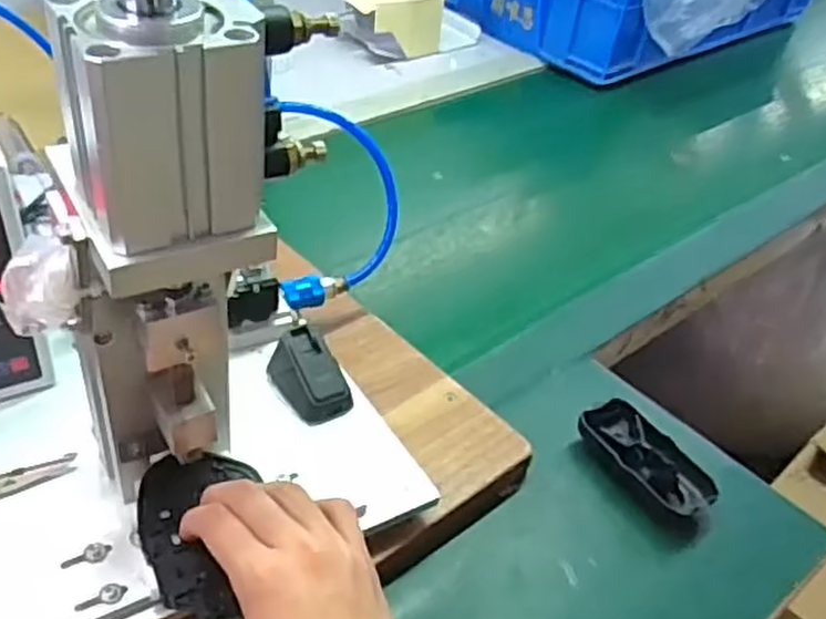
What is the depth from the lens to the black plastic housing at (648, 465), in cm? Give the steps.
Edges: (589, 408), (706, 509)
Actual size across the line of sight ~ 11.9 cm
Apparent size = sqrt((706 - 589)**2 + (509 - 408)**2) = 155 px
Focal length ~ 810 px
Depth = focal length * actual size / apparent size = 810 * 11.9 / 155 = 62.2 cm
